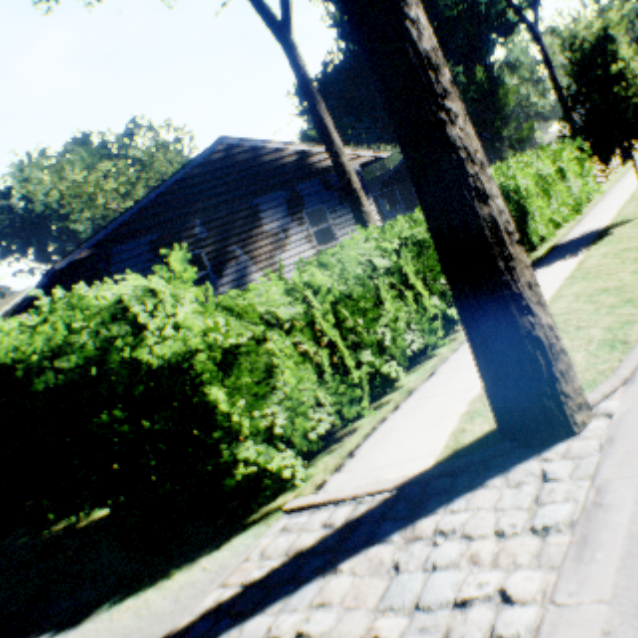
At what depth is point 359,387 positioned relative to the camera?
9.04 metres

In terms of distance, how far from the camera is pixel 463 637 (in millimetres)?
3802

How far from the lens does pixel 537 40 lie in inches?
1302

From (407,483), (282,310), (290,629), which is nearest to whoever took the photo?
(290,629)

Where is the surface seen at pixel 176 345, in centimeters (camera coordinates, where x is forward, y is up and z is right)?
(694, -27, -144)

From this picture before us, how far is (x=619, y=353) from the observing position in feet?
22.1

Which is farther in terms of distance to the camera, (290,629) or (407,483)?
(407,483)

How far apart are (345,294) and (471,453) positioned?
3.65m

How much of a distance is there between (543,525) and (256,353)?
382 cm

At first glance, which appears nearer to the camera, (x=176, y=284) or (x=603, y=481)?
(x=603, y=481)

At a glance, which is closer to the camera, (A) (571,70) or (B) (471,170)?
(B) (471,170)

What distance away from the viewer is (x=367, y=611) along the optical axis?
4478 mm

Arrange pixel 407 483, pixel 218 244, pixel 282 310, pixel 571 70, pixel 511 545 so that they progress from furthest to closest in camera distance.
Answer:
1. pixel 218 244
2. pixel 571 70
3. pixel 282 310
4. pixel 407 483
5. pixel 511 545

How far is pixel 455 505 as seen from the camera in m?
5.31

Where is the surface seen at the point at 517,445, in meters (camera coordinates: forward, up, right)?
(5.78, -1.18, 1.86)

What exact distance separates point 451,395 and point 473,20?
77.4 metres

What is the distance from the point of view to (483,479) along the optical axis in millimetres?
5512

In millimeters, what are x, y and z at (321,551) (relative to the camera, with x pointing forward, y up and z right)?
(5645, -2000, 57)

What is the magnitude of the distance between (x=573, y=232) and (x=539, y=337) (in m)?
12.0

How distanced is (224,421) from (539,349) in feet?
11.1

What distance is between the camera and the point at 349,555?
532 centimetres

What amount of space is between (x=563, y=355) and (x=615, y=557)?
2.20m

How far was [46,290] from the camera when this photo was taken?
89.5 ft
